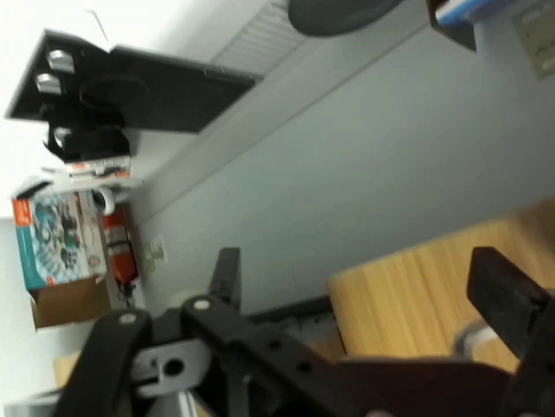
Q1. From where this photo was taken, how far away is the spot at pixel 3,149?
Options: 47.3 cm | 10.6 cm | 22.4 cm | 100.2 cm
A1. 100.2 cm

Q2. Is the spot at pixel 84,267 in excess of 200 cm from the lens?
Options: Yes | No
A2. No

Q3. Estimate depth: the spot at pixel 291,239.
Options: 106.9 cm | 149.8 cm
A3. 106.9 cm

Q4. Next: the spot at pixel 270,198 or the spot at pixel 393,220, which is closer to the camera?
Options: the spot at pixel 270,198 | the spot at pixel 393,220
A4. the spot at pixel 393,220

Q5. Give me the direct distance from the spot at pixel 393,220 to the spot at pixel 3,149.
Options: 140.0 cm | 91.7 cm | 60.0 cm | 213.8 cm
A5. 91.7 cm

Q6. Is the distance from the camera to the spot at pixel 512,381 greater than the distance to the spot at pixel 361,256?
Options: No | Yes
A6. No

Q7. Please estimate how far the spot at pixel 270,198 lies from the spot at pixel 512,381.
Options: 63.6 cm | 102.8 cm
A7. 102.8 cm

